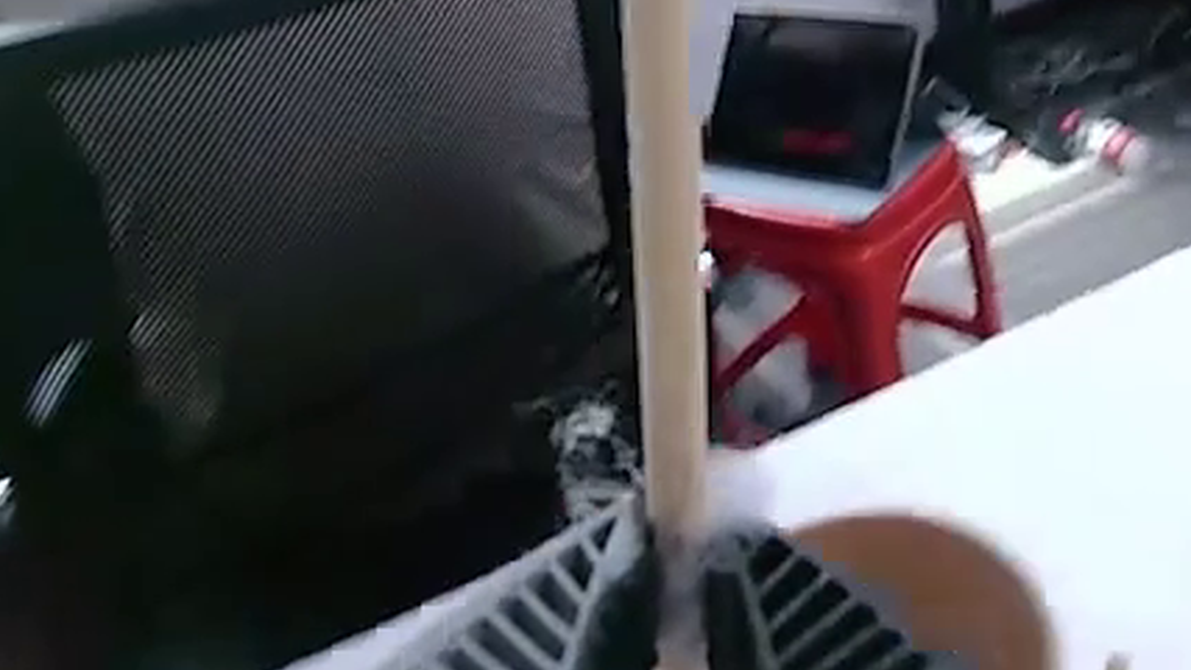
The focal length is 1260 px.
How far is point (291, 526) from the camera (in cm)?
82.6
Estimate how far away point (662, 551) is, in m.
0.129
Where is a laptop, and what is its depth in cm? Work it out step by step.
Location: (818, 90)
Endpoints: (801, 177), (826, 17)
Size in pixels = sqrt((826 - 801)^2 + (177 - 17)^2) = 162 px
Physical size ≈ 17.4 cm
Distance = focal length * physical size / size in pixels = 1260 * 17.4 / 162 = 135.3 cm
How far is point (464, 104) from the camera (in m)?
0.712
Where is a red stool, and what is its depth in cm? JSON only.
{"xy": [849, 263], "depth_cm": 130.3}
